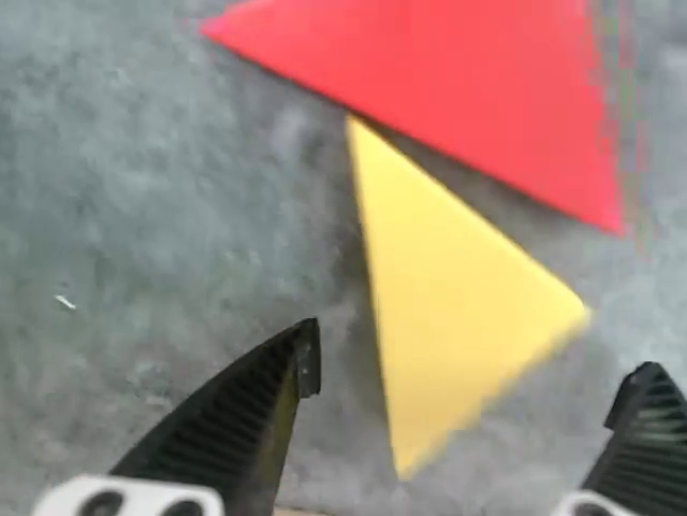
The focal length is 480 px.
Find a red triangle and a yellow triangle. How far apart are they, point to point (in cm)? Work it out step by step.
Red triangle: pixel (451, 87), depth ≈ 10.6 cm
Yellow triangle: pixel (451, 302), depth ≈ 11.8 cm
Difference across the image ≈ 4.8 cm
Depth difference = 11.8 - 10.6 = 1.2 cm
Total distance = √(difference across the image² + depth difference²) = √(4.8² + 1.2²) = 4.9 cm
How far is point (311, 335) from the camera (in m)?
0.121
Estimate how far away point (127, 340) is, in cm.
13.6
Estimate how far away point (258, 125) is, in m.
0.114
